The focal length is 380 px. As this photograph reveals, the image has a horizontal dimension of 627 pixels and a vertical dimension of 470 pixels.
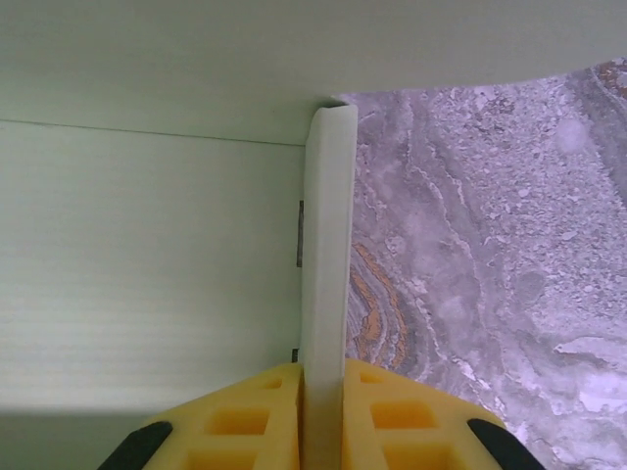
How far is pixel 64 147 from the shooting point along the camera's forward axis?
0.100 metres

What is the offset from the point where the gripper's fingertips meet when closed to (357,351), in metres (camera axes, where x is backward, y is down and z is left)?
(-0.028, 0.001, -0.012)

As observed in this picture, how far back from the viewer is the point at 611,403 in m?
0.137

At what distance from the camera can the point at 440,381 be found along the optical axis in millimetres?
126

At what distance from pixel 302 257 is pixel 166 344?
4.5 cm

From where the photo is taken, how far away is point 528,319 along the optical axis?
13.1cm

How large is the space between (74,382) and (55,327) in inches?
0.62

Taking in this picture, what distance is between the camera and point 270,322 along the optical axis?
0.361ft

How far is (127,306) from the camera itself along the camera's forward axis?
10.3 centimetres

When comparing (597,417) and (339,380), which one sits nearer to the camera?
(339,380)

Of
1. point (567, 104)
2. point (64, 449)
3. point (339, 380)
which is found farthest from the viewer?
point (567, 104)

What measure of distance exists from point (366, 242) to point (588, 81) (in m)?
0.097

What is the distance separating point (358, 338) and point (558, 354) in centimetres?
7.3

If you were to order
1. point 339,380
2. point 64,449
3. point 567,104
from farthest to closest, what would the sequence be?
point 567,104, point 64,449, point 339,380

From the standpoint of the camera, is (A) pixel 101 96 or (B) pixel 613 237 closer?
(A) pixel 101 96

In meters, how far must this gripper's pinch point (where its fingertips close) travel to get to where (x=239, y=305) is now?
0.031

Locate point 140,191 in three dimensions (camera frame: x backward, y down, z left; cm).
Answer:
(-10.3, -1.2, 4.7)

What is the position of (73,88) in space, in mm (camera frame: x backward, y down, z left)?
(-92, -36, 58)

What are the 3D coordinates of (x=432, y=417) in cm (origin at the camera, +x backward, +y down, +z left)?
(-6.8, 3.3, -2.1)

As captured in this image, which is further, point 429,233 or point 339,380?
point 429,233

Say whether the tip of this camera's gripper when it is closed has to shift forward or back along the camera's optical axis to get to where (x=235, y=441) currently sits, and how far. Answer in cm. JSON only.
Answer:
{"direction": "back", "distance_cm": 3.4}

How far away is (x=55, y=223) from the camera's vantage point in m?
0.100

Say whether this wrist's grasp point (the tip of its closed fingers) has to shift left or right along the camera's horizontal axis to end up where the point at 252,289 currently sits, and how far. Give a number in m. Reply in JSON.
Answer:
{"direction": "left", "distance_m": 0.019}

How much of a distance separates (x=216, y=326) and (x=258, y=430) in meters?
0.042

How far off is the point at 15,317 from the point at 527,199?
0.517 ft

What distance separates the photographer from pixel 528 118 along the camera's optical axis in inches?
5.07

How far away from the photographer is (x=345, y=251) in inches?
3.04
